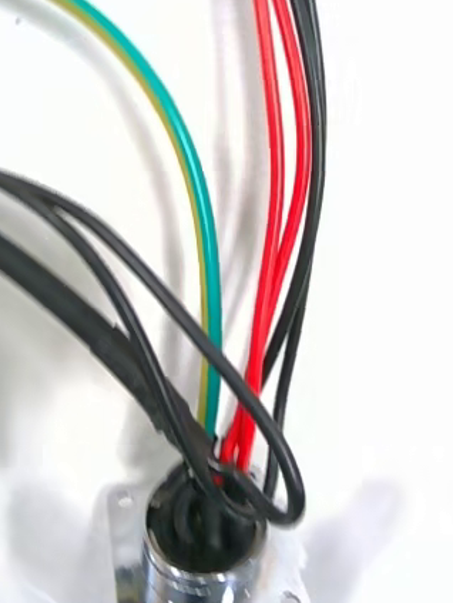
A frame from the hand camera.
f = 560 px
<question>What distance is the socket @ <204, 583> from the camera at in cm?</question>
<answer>The socket @ <204, 583> appears at a camera distance of 9.3 centimeters.</answer>
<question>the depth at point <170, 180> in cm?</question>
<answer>The distance from the camera to point <170, 180> is 10.1 centimeters.</answer>
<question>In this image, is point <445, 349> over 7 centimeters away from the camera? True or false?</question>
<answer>True</answer>
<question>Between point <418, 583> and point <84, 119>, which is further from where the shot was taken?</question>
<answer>Of point <84, 119> and point <418, 583>, the more distant from the viewpoint is point <418, 583>.</answer>
